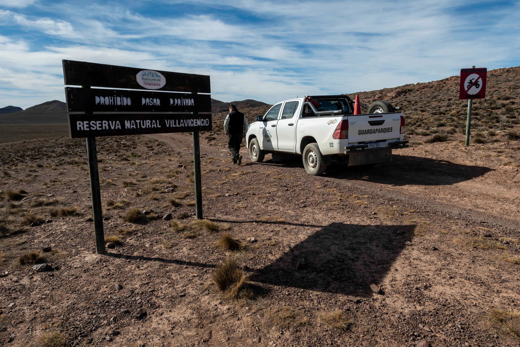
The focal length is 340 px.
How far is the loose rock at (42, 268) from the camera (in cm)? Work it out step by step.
Opposite edges: (32, 268), (51, 266)
True span ≈ 23.6 cm
Apparent span = √((51 − 32)² + (268 − 266)²) = 19 px
Depth = focal length × true span ÷ apparent span = 340 × 23.6 ÷ 19 = 422.3 cm
